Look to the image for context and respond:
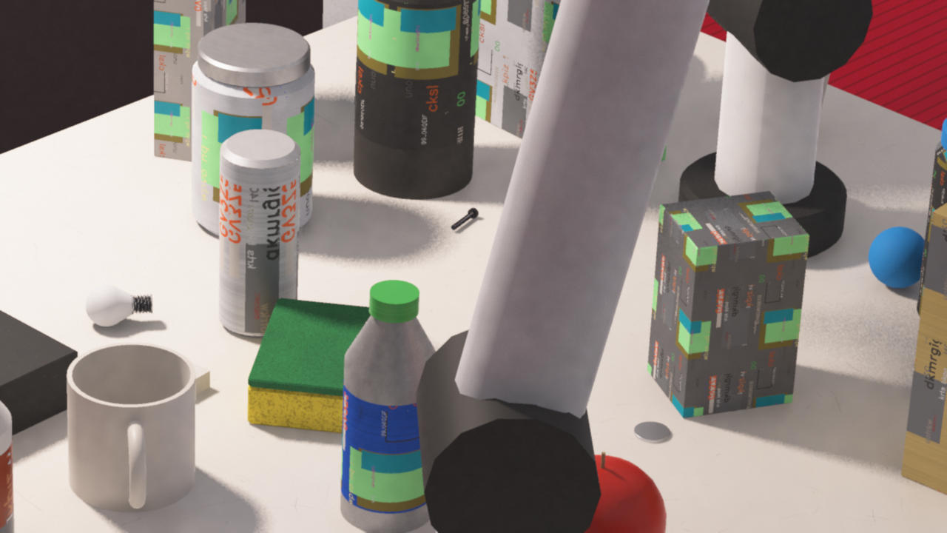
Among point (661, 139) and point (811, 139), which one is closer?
point (661, 139)

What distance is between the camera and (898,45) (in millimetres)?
4555

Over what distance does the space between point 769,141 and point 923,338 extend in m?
0.313

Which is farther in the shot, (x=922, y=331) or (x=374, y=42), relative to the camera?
(x=374, y=42)

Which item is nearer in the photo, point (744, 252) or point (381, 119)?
point (744, 252)

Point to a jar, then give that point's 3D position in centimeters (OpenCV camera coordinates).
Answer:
(249,98), at (-15.4, -11.6, 236.1)

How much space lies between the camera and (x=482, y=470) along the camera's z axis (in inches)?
72.59

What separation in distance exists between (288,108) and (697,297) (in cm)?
35.2

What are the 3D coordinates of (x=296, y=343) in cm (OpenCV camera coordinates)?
(-11.5, 5.0, 223.1)

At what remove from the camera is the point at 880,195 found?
99.51 inches

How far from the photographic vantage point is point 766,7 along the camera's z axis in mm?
2329

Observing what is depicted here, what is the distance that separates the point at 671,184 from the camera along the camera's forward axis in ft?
8.293

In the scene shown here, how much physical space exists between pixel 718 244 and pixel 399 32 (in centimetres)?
35.7

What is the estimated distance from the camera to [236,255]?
2.272 m

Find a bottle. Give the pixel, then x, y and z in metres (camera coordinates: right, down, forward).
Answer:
[385,414], at (-0.053, 0.089, 2.058)

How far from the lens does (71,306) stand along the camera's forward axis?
2.330 meters

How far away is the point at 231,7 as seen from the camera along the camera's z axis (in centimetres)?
252.3

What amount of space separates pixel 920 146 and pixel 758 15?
31.9 cm

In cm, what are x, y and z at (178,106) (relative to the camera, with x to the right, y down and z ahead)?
(-21.6, -11.7, 250.7)
